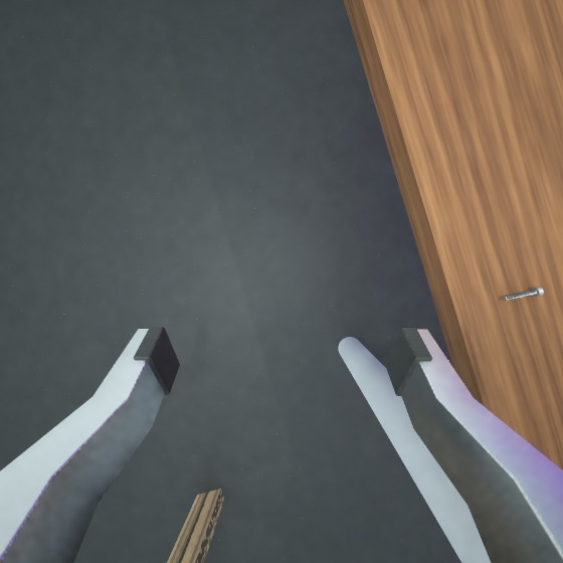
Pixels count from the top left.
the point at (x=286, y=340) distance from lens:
39.8 inches.
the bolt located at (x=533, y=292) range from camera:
6.0 inches.
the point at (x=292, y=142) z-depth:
39.2 inches.
